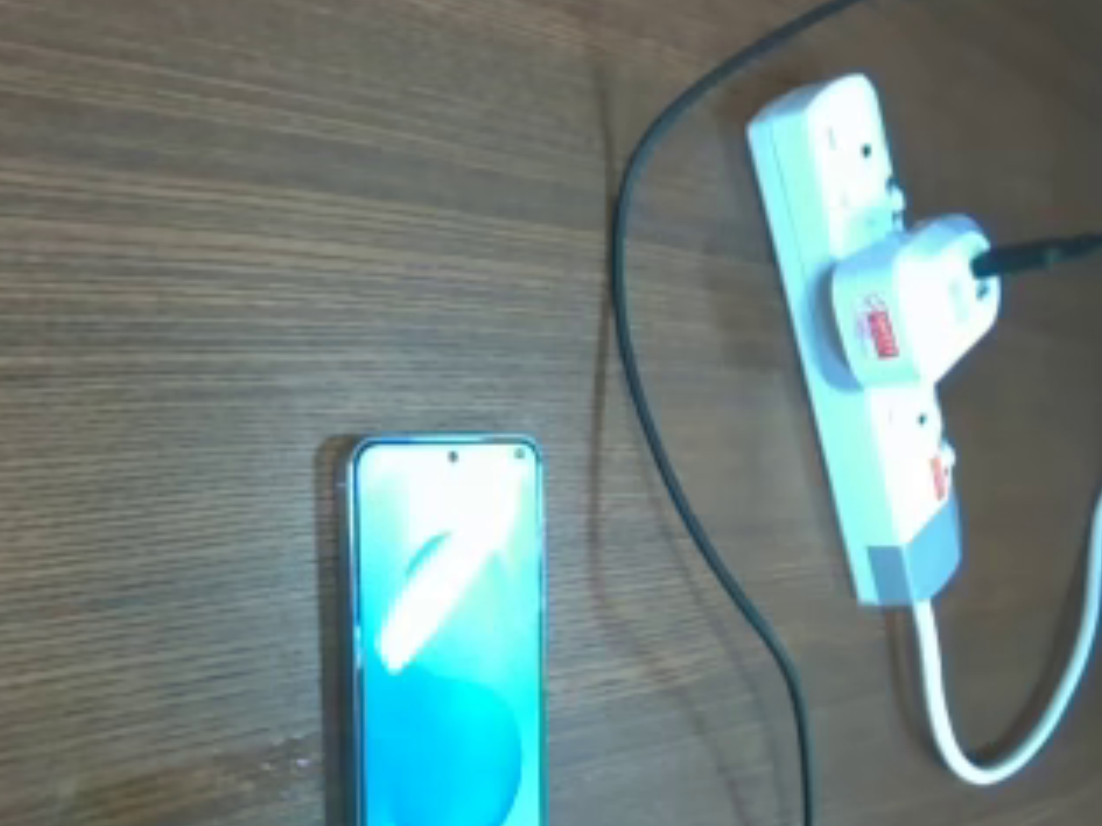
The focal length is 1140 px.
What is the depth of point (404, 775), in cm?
31.5
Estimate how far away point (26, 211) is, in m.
0.250
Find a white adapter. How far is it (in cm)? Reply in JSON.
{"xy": [890, 306], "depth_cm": 38.9}
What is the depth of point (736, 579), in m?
0.422
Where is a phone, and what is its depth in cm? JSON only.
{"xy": [446, 488], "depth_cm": 31.8}
